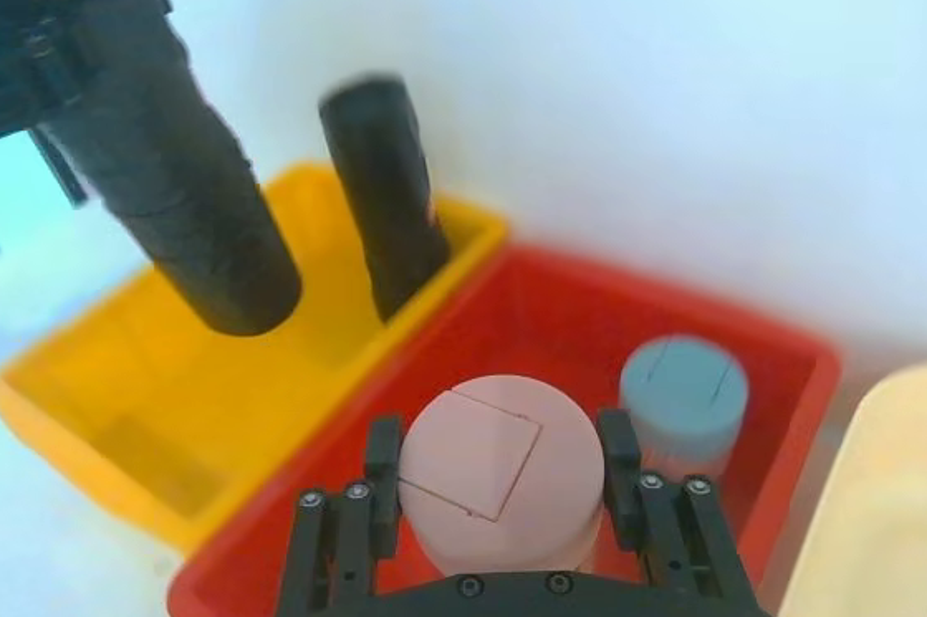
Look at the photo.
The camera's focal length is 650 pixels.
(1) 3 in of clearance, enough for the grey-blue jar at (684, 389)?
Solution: Yes
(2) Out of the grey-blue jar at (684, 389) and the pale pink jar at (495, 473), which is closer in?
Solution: The pale pink jar
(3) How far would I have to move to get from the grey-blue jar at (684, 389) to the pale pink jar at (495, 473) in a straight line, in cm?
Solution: Around 14.1 cm
